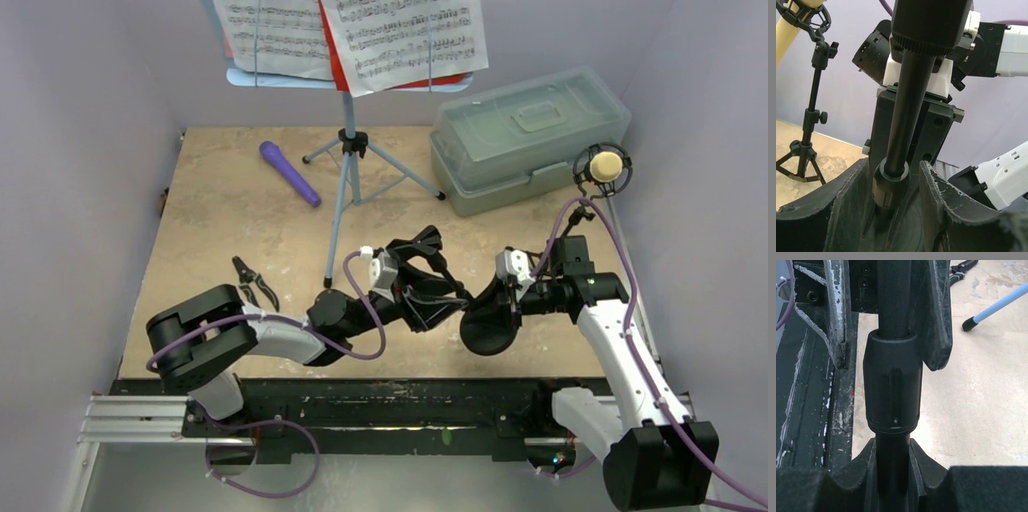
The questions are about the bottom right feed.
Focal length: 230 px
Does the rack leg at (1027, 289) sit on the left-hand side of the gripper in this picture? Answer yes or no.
no

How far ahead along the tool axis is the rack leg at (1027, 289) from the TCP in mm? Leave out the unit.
262

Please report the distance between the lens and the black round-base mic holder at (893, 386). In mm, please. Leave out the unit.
90

